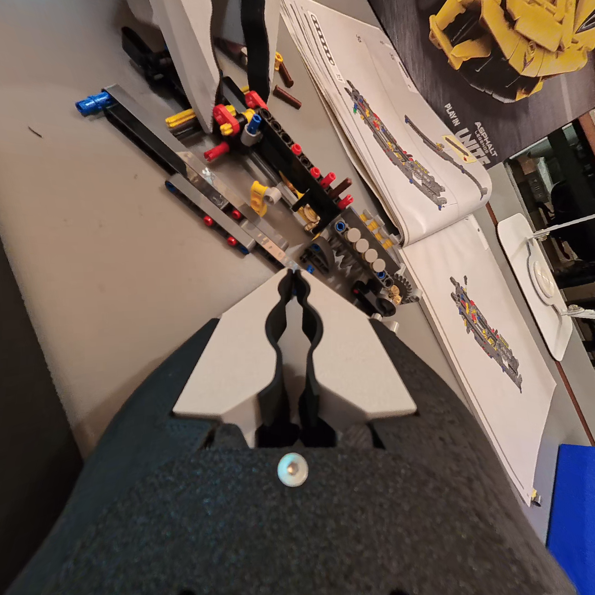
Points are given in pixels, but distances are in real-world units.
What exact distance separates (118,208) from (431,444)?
0.496 ft

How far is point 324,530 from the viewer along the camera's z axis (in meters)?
0.04

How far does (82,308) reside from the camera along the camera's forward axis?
0.336 feet

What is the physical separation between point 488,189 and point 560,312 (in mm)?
278

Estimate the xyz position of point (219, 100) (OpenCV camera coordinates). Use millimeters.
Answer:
(-42, -107, 135)

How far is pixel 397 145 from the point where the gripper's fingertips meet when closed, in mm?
208

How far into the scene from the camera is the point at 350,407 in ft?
0.21

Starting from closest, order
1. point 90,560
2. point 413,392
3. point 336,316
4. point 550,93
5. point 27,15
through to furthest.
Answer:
1. point 90,560
2. point 413,392
3. point 336,316
4. point 27,15
5. point 550,93

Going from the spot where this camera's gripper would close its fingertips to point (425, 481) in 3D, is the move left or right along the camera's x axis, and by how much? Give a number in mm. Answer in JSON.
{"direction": "right", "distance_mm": 25}

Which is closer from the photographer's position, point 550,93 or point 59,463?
point 59,463

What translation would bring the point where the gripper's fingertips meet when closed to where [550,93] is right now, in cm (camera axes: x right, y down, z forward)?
(27.3, -20.5, 11.7)

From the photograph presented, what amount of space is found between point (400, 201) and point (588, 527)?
34.7 cm

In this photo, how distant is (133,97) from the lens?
0.14 metres

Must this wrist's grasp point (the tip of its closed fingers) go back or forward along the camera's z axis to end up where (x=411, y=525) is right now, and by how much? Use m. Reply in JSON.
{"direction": "back", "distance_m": 0.110}

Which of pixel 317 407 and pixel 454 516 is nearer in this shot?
pixel 454 516

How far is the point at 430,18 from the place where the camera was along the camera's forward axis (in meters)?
0.30

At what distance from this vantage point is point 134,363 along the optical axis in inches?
4.22

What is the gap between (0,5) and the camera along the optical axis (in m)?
0.11

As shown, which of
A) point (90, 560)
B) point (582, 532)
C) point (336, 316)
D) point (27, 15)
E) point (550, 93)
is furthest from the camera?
point (550, 93)

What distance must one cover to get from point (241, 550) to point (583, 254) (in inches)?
87.35

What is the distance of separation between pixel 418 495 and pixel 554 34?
1.417 ft

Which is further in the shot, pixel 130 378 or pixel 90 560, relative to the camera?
pixel 130 378

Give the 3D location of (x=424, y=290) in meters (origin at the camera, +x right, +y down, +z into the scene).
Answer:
(0.116, -0.007, 0.228)

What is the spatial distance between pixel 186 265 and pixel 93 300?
0.135ft

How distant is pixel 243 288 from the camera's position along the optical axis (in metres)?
0.14

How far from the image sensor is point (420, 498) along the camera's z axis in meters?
0.04

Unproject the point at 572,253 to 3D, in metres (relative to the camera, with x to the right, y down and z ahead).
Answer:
(2.084, -0.330, 1.891)
